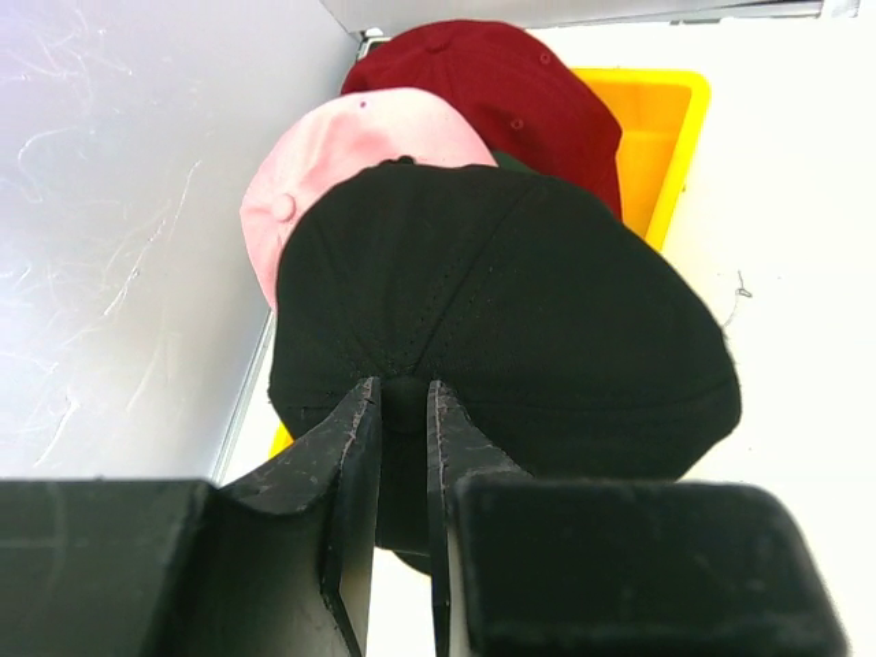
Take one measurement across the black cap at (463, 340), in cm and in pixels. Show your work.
Actual size ≈ 14.0 cm
Opposite edges: (272, 398), (678, 276)
Size in pixels = √((678 - 272)² + (398 - 276)²) = 424 px
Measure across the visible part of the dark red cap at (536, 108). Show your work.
Actual size ≈ 18.3 cm
Opposite edges: (389, 41), (617, 145)
Size in pixels = √((617 - 389)² + (145 - 41)²) = 251 px
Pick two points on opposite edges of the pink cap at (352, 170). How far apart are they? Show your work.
Actual size ≈ 14.0 cm
Opposite edges: (245, 241), (450, 107)
Size in pixels = √((450 - 245)² + (241 - 107)²) = 245 px
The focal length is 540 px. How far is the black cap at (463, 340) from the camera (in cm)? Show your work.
Depth = focal length × actual size / size in pixels = 540 × 14.0 / 424 = 17.8 cm
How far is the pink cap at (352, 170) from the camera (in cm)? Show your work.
Depth = focal length × actual size / size in pixels = 540 × 14.0 / 245 = 30.9 cm
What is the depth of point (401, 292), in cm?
16.6
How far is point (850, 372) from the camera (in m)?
0.338
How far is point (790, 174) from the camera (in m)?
0.376
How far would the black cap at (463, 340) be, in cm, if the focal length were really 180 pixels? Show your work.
Depth = focal length × actual size / size in pixels = 180 × 14.0 / 424 = 5.9 cm
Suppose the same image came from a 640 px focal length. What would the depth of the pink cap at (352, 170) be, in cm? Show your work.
Depth = focal length × actual size / size in pixels = 640 × 14.0 / 245 = 36.6 cm
